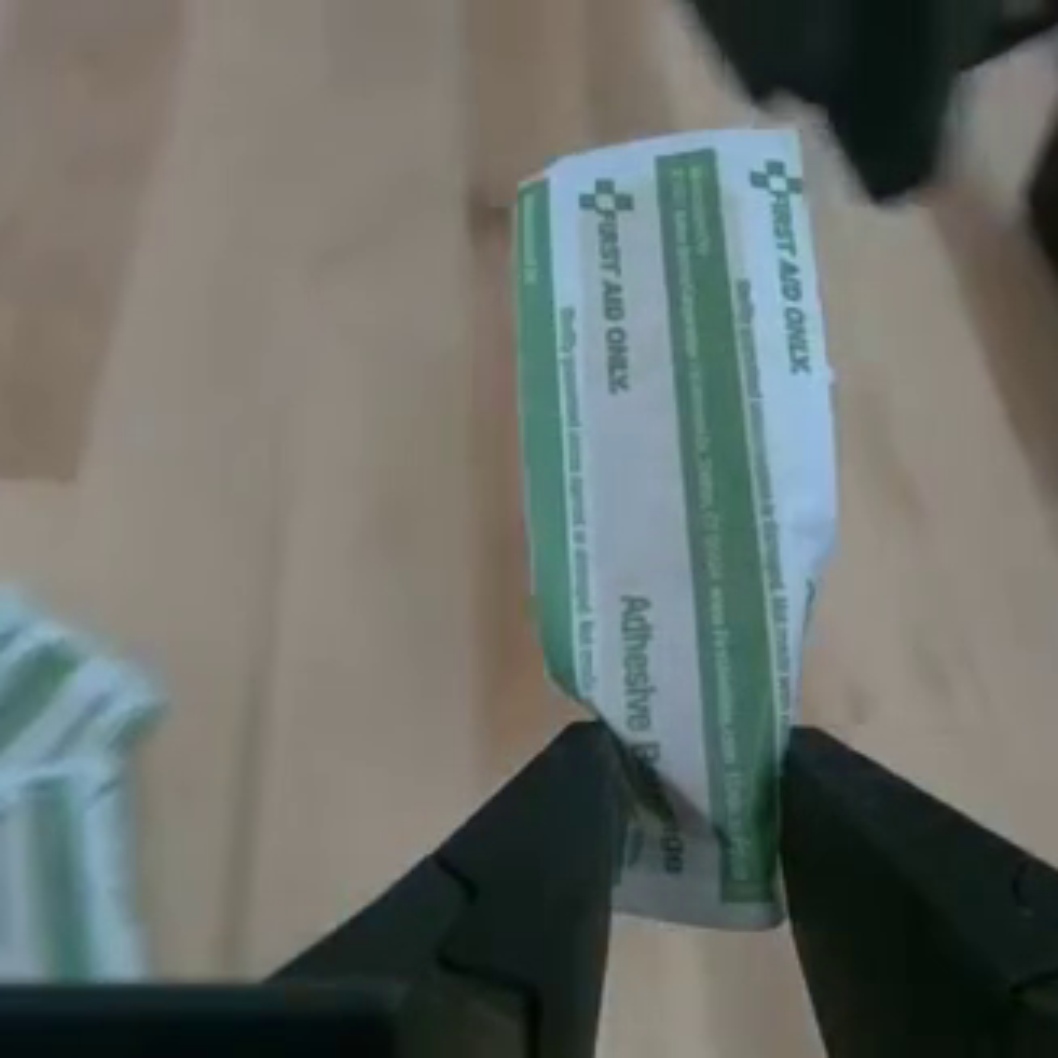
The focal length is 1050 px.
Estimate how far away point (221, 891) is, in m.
0.19
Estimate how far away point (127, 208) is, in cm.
27.6
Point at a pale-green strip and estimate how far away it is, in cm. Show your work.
Pixel: (736, 658)
Opposite edges: (691, 154), (755, 902)
Apparent span = √((755 - 691)² + (902 - 154)²) = 751 px
True span ≈ 8.0 cm
Depth = focal length · true span / apparent span = 1050 · 8.0 / 751 = 11.2 cm
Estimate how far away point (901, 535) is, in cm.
29.6
